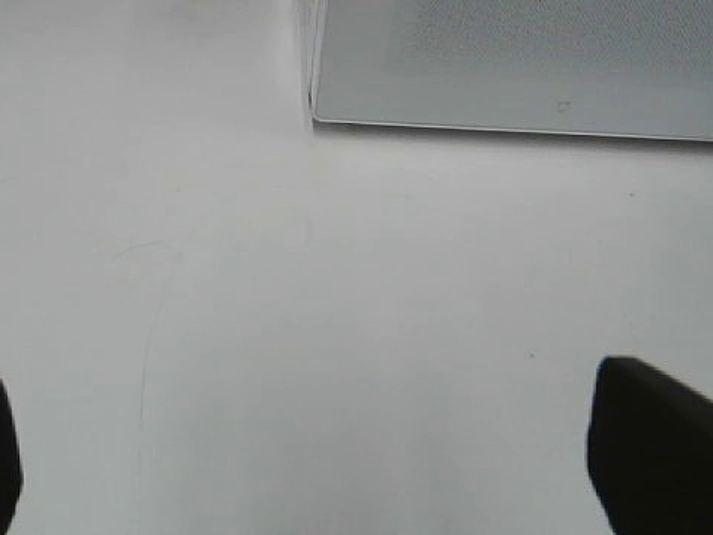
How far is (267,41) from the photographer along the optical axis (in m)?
0.600

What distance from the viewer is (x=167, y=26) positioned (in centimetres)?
59.7

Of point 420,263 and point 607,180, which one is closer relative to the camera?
point 420,263

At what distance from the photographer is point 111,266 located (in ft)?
1.425

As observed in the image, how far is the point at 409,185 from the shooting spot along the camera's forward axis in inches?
20.07

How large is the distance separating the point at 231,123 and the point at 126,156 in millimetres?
80

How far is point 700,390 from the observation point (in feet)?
1.413

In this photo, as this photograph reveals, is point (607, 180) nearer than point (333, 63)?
No

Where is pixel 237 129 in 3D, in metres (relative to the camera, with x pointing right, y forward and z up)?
(-0.086, 0.526, 0.099)

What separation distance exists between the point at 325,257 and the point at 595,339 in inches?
6.51

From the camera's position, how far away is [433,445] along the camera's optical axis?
1.272ft

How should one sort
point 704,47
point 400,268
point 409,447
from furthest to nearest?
1. point 704,47
2. point 400,268
3. point 409,447

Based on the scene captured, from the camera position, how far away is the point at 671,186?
0.538 metres

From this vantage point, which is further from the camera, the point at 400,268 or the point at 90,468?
the point at 400,268

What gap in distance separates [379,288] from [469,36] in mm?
173

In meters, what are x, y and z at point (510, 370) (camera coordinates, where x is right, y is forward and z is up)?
(0.086, 0.423, -0.058)

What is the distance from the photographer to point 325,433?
0.384m

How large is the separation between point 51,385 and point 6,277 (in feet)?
0.267

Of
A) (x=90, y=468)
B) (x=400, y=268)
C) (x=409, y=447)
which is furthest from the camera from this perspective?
(x=400, y=268)

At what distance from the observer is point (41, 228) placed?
0.446 m

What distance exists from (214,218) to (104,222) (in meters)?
0.069

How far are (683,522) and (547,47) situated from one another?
1.426 ft

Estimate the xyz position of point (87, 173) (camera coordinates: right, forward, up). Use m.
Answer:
(-0.179, 0.482, 0.063)
